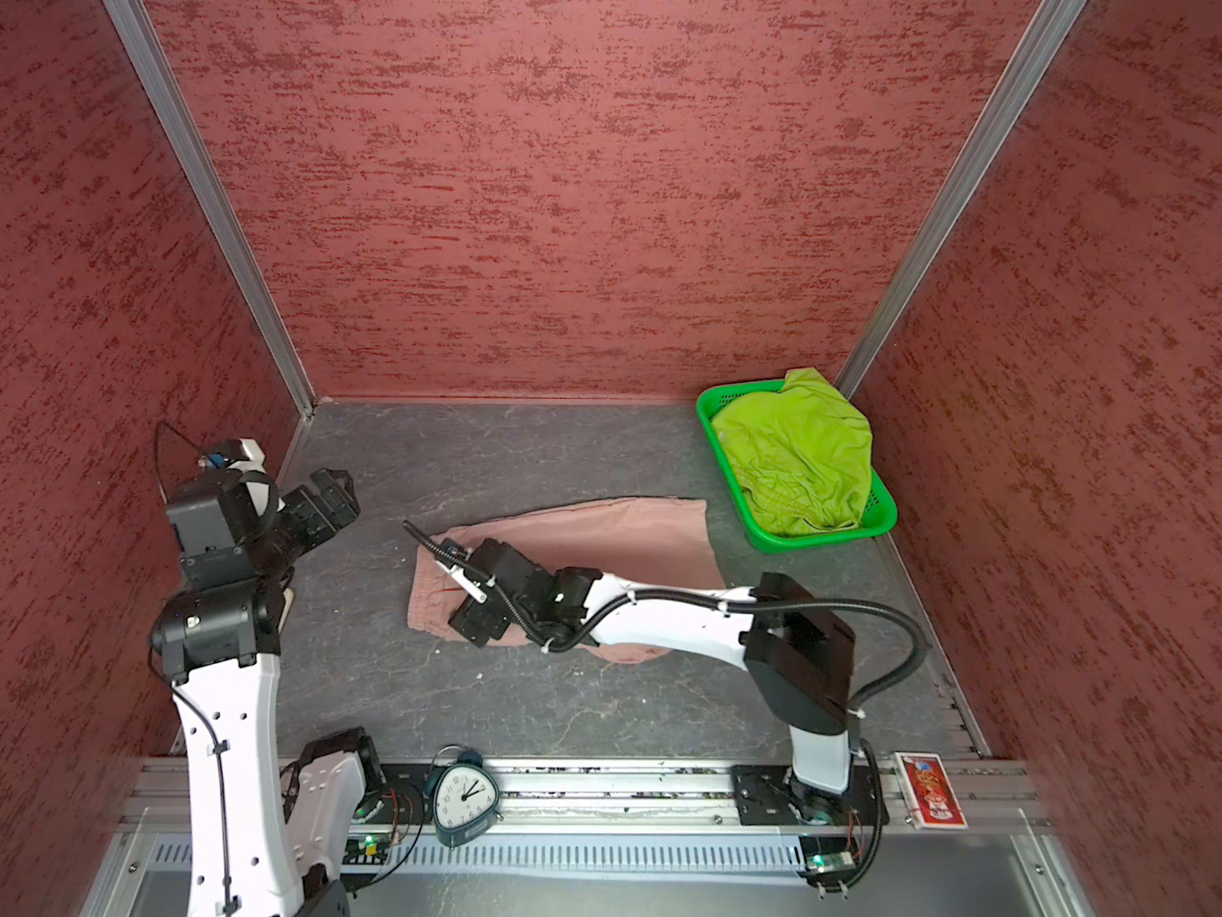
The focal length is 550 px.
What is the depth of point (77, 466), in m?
0.661
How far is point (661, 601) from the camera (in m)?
0.551
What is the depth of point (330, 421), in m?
1.202
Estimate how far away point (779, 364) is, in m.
1.188
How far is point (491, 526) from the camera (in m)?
0.947
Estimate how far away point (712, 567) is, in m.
0.983
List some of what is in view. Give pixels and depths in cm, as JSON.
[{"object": "lime green shorts", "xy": [791, 452], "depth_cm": 108.8}, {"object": "green plastic basket", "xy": [712, 402], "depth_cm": 113.0}]
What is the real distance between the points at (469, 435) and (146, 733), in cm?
71.3
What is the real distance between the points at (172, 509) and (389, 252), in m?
0.668
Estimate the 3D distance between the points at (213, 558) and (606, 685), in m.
0.600
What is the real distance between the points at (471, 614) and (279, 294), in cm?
73.1
